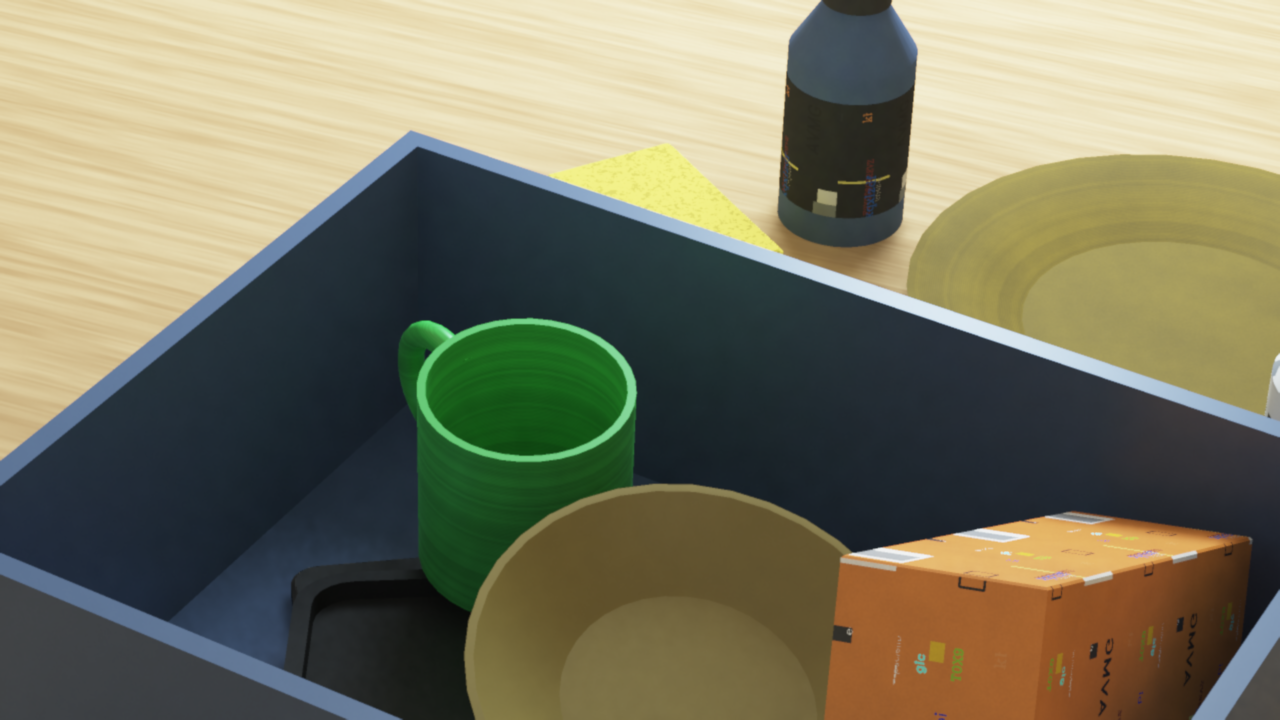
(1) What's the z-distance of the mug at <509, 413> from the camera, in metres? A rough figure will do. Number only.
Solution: 1.3
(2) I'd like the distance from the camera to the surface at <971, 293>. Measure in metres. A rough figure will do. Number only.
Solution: 1.4
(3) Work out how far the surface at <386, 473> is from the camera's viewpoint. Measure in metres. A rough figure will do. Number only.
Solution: 1.3
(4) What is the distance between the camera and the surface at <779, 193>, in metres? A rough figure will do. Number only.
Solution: 1.5
